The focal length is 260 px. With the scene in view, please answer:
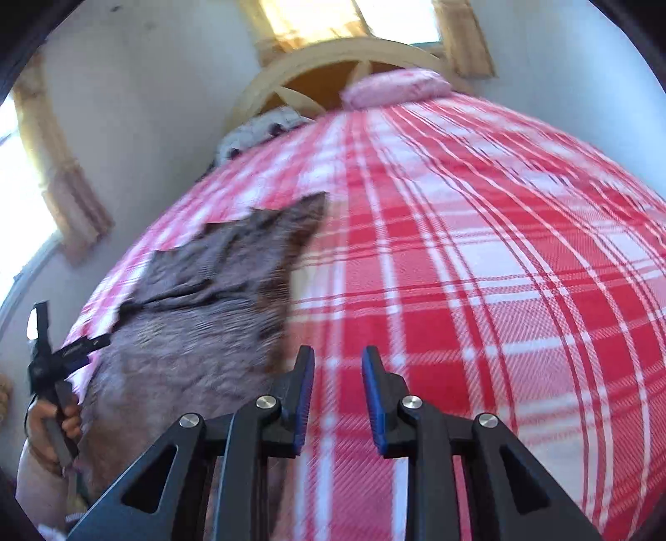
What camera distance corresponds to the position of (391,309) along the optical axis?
179mm

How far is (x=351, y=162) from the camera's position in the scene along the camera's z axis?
46.9 centimetres

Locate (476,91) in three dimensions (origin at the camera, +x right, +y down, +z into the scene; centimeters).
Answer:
(95.3, -131.7, 114.5)

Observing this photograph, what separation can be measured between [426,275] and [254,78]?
6.430ft

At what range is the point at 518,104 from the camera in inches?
43.61

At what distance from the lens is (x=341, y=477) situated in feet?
0.361

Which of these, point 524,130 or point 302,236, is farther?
point 524,130

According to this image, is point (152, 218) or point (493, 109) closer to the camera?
point (493, 109)

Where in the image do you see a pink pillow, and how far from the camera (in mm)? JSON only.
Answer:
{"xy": [396, 88], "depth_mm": 949}

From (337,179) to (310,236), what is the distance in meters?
0.181

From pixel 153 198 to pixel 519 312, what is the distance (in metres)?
2.172

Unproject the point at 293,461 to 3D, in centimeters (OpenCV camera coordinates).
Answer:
(-2.5, 10.3, 12.3)

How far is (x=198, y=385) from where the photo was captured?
18.7 centimetres

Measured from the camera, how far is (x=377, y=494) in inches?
3.85

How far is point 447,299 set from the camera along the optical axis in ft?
0.551

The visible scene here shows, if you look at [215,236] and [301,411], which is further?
[215,236]

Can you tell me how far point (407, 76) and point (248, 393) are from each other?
1499 mm

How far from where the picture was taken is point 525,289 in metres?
0.146
